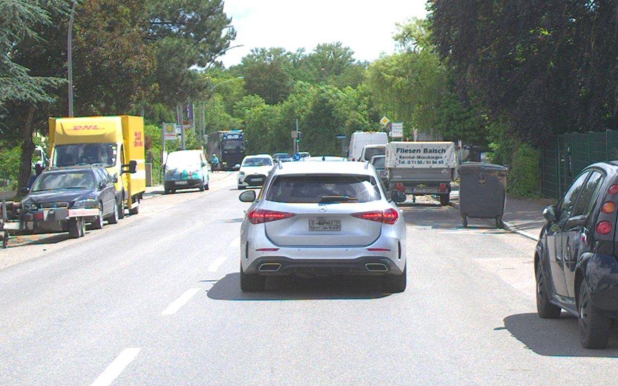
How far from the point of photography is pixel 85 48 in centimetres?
6140

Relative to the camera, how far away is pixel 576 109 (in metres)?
42.0

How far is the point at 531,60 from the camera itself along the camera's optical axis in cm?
4475

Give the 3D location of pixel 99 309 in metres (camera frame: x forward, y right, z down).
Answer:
(17.42, -2.10, 1.15)

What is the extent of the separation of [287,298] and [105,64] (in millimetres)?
47518

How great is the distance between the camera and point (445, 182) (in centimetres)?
4883

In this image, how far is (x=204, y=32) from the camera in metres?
73.7

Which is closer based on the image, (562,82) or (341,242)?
(341,242)

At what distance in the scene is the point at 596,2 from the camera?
39.4 metres

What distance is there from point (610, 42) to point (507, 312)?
25588mm

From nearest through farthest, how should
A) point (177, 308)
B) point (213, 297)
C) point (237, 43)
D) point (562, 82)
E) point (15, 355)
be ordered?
point (15, 355)
point (177, 308)
point (213, 297)
point (562, 82)
point (237, 43)

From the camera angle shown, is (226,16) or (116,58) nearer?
(116,58)

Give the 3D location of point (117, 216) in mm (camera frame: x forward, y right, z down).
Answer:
(39402, -4329, 530)

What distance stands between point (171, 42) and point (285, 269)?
49264 millimetres

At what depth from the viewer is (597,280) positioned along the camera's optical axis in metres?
13.8

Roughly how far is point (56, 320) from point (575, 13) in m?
25.6

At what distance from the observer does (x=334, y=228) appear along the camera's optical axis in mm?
17835

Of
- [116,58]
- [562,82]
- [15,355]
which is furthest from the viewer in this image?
[116,58]

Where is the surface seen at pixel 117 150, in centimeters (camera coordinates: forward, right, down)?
(4716, -519, -115)

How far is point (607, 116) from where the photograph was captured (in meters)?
41.2

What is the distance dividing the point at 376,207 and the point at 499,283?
3021mm

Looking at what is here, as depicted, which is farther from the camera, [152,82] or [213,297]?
[152,82]

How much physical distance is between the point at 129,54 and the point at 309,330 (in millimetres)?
51047
